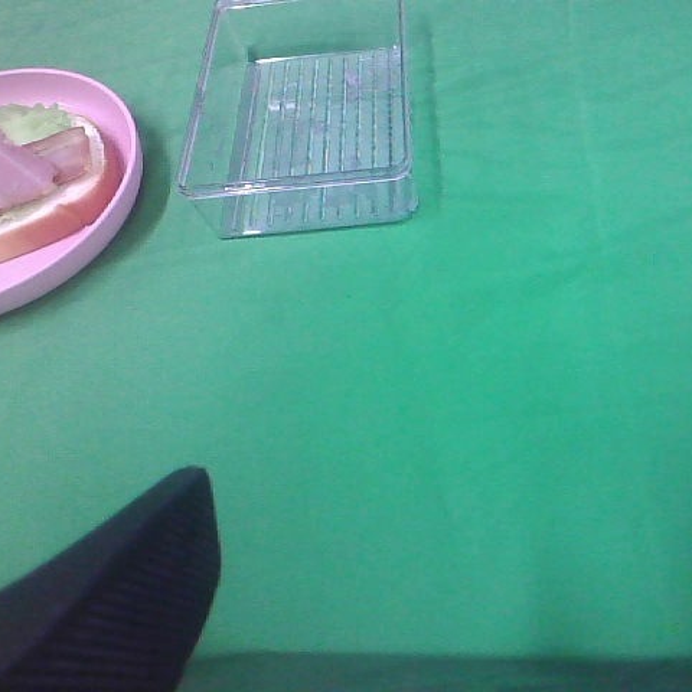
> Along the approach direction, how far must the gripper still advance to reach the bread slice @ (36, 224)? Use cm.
33.0 centimeters.
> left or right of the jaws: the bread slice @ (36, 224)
Left.
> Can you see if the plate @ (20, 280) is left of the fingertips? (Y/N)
Y.
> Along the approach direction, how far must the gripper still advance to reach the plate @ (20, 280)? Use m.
0.282 meters.
